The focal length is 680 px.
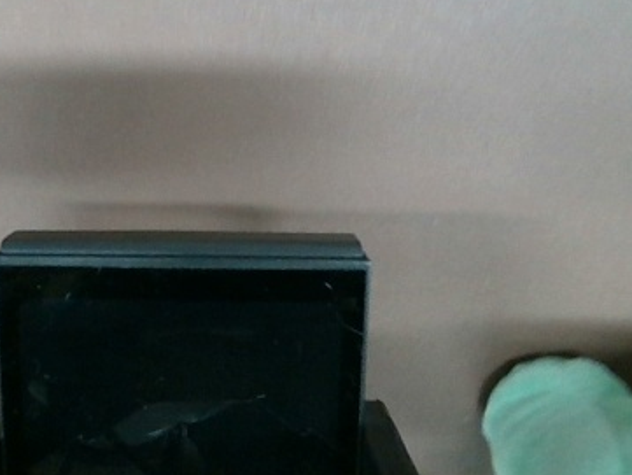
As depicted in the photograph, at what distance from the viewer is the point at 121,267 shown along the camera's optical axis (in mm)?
129

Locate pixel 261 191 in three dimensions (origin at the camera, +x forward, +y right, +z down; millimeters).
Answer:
(183, -15, -12)

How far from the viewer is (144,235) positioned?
0.14 m

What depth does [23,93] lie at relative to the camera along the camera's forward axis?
0.17 metres

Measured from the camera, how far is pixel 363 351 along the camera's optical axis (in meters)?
0.14

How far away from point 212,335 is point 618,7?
0.13 metres

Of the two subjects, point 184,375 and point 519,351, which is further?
point 519,351

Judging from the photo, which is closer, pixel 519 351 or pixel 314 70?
pixel 314 70

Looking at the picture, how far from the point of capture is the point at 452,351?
20.2 cm

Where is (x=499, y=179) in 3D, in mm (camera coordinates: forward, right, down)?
(187, 48, -16)

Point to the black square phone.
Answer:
(179,388)

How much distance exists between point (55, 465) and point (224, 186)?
81 mm

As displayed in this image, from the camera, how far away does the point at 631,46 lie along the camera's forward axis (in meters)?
0.18

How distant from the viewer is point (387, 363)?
20.2 cm

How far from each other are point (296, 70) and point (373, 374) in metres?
0.09

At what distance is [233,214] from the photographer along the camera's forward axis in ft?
0.61

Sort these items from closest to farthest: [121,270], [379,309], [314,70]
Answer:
[121,270] < [314,70] < [379,309]

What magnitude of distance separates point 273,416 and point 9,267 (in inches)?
2.38
